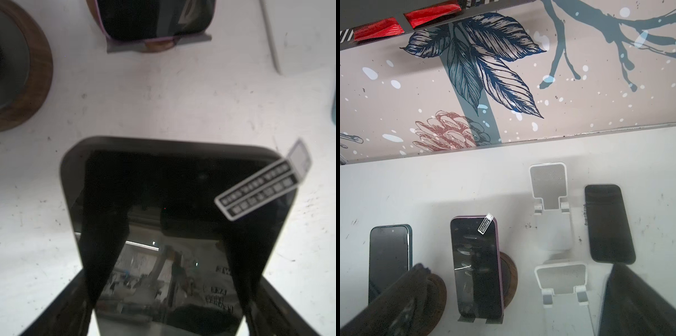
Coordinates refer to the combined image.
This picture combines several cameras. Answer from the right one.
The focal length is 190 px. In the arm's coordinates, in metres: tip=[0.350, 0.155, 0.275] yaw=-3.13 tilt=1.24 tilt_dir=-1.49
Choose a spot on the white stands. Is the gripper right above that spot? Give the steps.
White stands: pixel (562, 279)
Going straight down, the gripper lands at: (551, 330)
Error right in the image ≈ 0.024 m
Error up in the image ≈ 0.042 m
Image right, in the arm's axes = (cos(yaw), sin(yaw)) = (cos(-3.13), sin(-3.13)) = (-1.000, -0.012)
Image up, in the arm's axes = (-sin(yaw), cos(yaw)) = (0.012, -1.000)
Move = error right × image right + error up × image up = 0.024 × (-1.000, -0.012) + 0.042 × (0.012, -1.000) = (-0.023, -0.042) m
Goal = tip + move = (0.350, 0.155) + (-0.023, -0.042) = (0.327, 0.113) m
Distance to move = √((-0.023)² + (-0.042)²) = 0.048 m
Lined up (within 0.02 m)? 0.048 ≥ 0.02, so no
